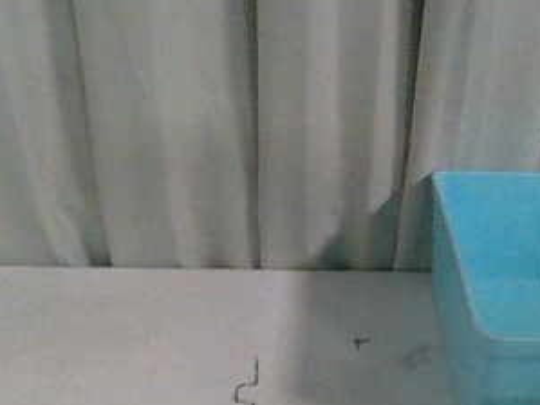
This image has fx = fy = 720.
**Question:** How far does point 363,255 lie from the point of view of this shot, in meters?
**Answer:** 0.641

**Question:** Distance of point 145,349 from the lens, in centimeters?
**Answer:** 55.0

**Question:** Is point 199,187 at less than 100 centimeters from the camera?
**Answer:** yes

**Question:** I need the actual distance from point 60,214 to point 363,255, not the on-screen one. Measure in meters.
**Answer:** 0.268

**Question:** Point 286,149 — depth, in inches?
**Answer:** 23.1

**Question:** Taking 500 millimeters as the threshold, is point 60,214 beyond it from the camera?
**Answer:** yes

